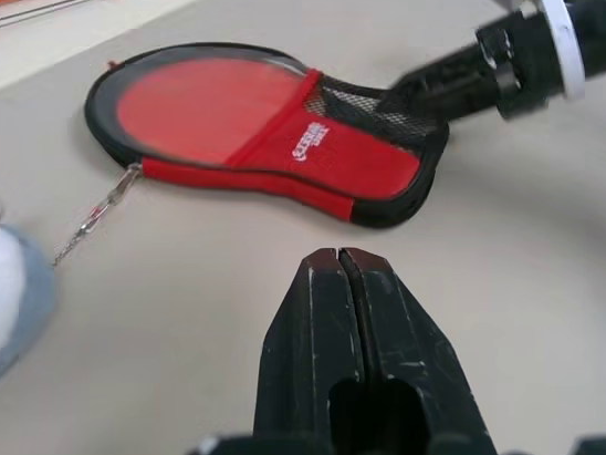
What is the depth value of the table tennis paddle at (205, 100), in cm? Round it.
Answer:
34 centimetres
Give me the depth of the surface at (298, 282). In cm, please. Round it.
Answer:
8 centimetres
From the camera, how far is the surface at (269, 352), in cm? Round it.
Answer:
7 centimetres
